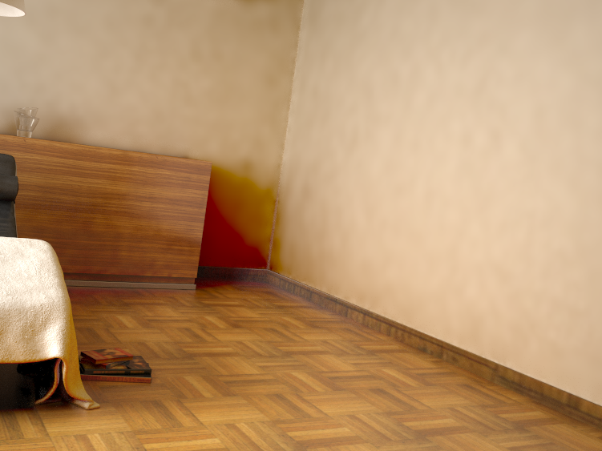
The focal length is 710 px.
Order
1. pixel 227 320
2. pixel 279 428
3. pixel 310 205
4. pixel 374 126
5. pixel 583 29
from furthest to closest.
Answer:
pixel 310 205, pixel 374 126, pixel 227 320, pixel 583 29, pixel 279 428

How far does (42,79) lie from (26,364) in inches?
100

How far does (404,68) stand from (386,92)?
212 mm

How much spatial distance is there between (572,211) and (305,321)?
182 centimetres

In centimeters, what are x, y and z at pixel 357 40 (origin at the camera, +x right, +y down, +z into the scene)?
(40, -130, 487)

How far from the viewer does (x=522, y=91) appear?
11.7 ft

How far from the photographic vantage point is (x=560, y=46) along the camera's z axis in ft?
11.0

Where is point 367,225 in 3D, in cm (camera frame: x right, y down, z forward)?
(43, 0, 462)

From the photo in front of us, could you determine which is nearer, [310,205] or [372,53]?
[372,53]

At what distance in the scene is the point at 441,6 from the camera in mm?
4132

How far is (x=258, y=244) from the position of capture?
18.6 ft

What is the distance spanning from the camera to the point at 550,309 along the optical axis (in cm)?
334

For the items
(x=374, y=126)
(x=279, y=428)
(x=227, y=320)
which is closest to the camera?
(x=279, y=428)

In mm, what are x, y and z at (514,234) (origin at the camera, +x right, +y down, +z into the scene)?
(1067, 42, 3556)

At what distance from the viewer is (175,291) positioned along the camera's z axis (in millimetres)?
4805

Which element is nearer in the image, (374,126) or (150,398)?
(150,398)

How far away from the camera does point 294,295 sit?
529cm

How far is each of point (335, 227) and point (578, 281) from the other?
2.01m

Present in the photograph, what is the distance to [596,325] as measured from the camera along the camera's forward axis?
313 centimetres

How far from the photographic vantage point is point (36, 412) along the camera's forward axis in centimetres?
245

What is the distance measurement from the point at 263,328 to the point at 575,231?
1.79 metres

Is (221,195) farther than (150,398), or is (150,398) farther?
(221,195)

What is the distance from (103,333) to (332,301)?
5.94 feet
